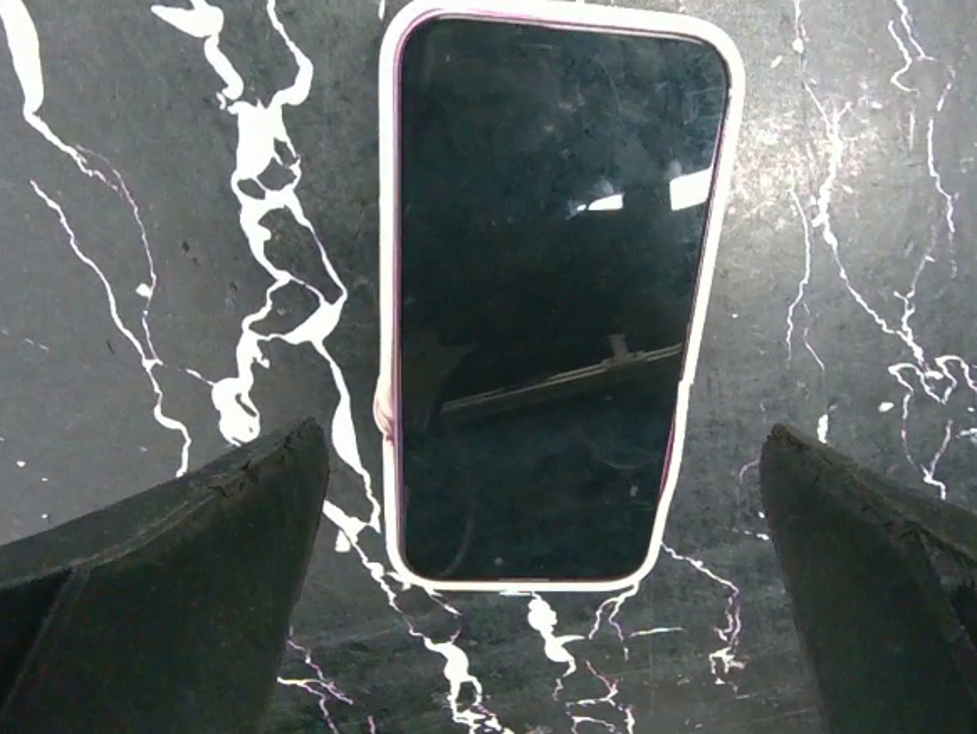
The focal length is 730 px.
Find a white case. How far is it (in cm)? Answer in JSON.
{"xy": [469, 5], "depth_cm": 14.2}
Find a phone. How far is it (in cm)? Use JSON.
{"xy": [558, 104], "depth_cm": 15.1}
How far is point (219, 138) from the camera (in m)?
0.160
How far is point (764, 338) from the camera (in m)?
0.190
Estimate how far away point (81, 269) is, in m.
0.170
